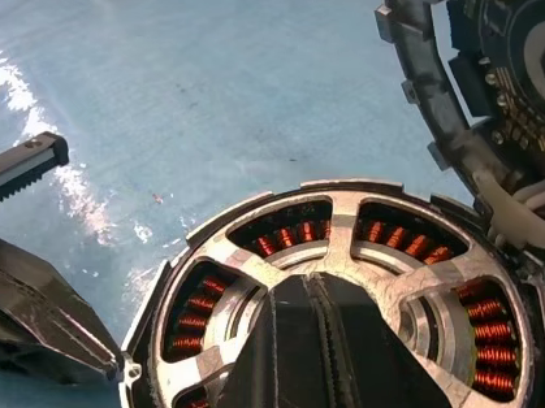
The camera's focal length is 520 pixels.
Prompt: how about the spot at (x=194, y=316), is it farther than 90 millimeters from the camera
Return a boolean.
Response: true

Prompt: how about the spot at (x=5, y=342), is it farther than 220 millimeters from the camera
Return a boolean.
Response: false

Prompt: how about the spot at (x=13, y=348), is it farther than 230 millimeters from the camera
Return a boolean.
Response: false

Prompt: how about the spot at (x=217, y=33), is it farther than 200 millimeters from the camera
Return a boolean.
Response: true

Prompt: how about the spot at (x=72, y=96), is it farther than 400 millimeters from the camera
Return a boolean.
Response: false

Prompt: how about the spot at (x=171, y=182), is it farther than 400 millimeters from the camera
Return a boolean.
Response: false

